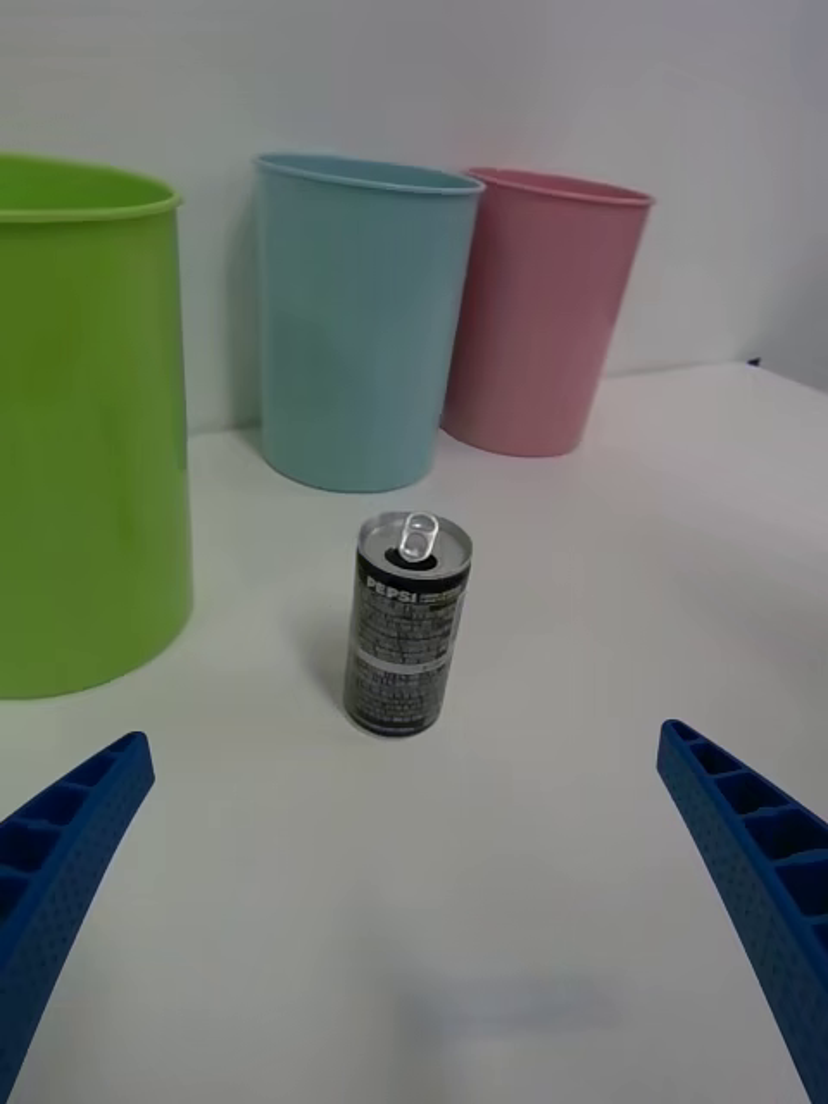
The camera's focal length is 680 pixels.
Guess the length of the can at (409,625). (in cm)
11.2 centimeters
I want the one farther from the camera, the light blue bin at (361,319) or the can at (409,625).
the light blue bin
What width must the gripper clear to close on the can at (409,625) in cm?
5.0 centimeters
